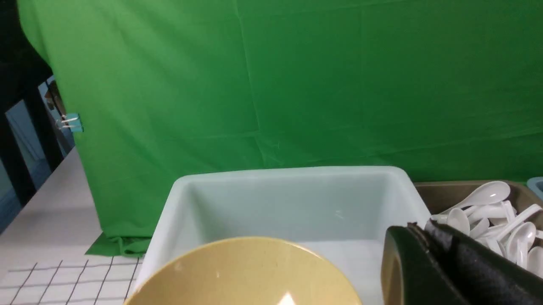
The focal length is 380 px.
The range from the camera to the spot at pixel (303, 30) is 60.0 centimetres.
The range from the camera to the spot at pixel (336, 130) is 68.7 centimetres.
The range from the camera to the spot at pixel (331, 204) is 68.1 centimetres.
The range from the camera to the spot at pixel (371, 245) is 69.6 centimetres.
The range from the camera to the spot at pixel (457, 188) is 71.6 centimetres.
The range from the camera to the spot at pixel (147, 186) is 74.3 centimetres.
